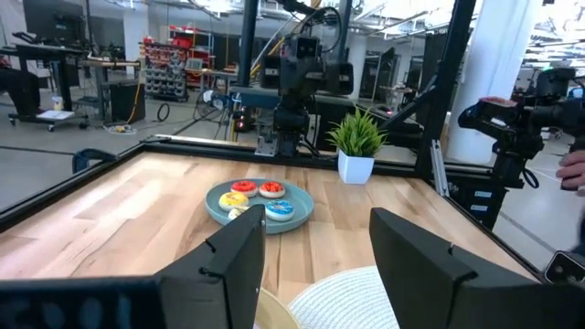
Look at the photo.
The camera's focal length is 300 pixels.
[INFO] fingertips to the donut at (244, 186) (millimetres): 417
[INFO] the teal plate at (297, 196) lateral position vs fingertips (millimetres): left 7
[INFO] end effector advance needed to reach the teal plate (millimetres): 385
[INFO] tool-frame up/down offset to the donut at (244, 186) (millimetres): down 153
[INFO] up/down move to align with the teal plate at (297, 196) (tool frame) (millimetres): down 176
